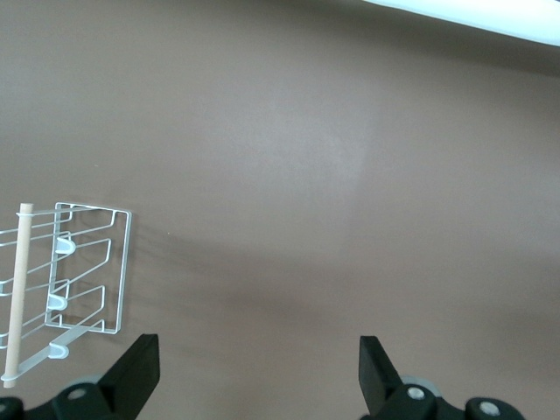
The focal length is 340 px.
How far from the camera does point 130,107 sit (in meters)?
0.599

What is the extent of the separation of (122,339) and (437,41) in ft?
2.575

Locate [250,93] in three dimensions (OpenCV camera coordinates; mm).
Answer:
(-57, -213, 597)

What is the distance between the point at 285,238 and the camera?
61.6 centimetres

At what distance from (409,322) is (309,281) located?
0.661ft

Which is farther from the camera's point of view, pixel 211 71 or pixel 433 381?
pixel 433 381

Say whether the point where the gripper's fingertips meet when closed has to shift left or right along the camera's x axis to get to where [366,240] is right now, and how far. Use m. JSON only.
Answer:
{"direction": "right", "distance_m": 0.162}

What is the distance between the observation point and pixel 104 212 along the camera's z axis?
24.08 inches

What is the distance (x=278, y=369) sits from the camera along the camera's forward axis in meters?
0.633

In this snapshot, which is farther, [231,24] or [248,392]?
[248,392]

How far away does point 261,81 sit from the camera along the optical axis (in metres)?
0.595

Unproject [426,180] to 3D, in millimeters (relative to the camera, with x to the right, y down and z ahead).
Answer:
(258, -60, 608)

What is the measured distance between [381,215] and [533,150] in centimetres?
29.5

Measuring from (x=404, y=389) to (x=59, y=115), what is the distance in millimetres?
698

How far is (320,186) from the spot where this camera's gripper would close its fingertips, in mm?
465

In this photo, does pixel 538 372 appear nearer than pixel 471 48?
No

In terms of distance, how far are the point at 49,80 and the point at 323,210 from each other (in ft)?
1.768

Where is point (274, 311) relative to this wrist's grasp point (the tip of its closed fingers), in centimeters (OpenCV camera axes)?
(-0.5, 11.9, 46.1)

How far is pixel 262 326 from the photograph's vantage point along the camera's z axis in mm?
627

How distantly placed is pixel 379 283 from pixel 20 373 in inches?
22.56

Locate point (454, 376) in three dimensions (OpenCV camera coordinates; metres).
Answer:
(0.324, 0.307, 0.633)

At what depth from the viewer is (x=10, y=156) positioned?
60.5cm

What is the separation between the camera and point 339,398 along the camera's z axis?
637 mm

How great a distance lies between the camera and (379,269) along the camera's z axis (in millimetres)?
620

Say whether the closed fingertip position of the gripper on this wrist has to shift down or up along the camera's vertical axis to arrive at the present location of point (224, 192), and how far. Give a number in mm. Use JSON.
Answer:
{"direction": "up", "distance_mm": 100}
